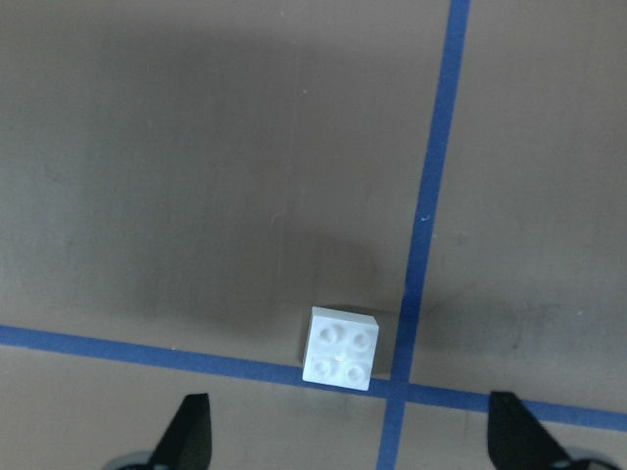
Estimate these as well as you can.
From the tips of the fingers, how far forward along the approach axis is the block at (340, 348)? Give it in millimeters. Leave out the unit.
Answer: 56
